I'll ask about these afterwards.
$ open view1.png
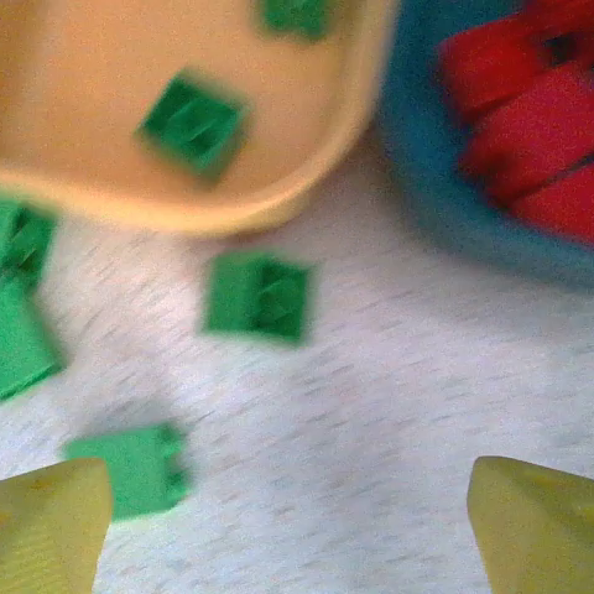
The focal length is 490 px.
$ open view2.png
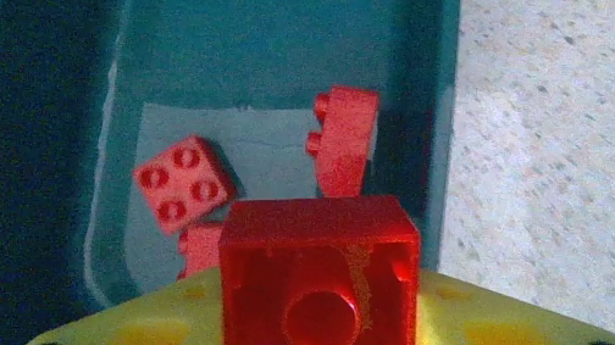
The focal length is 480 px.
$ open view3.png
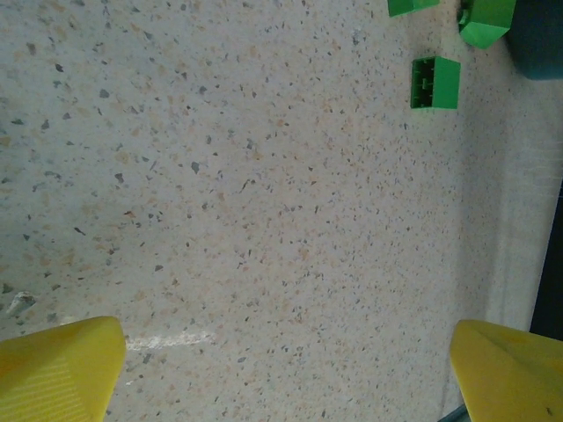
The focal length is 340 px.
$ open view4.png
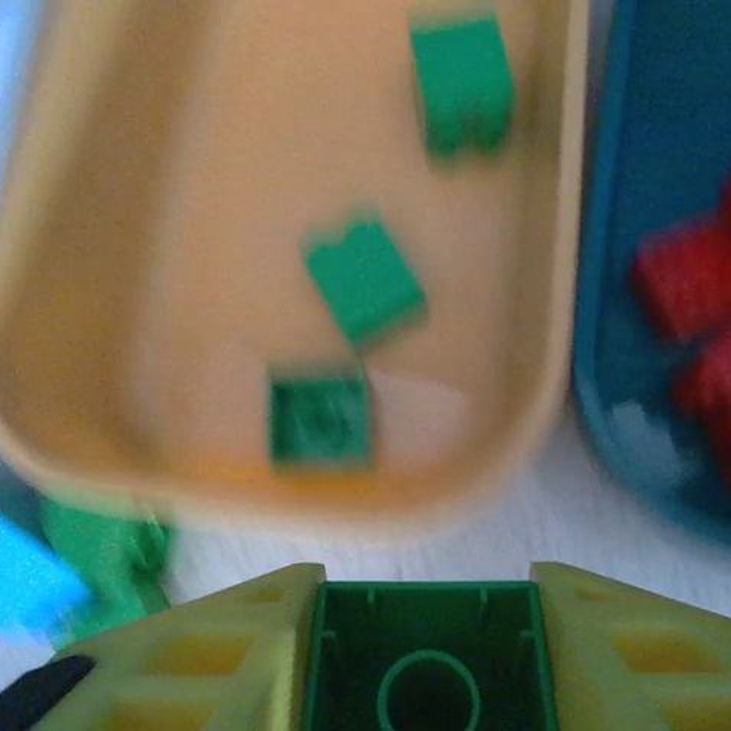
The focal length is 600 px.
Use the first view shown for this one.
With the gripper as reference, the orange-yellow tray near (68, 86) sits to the left.
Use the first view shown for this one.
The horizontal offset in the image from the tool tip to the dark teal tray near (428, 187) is 4 cm to the right.
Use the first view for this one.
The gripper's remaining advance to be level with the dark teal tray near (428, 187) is 7 cm.
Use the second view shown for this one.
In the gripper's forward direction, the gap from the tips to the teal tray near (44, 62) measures 11 cm.
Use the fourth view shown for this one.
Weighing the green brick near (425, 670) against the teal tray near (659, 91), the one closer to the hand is the green brick.
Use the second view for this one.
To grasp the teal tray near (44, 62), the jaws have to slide left.
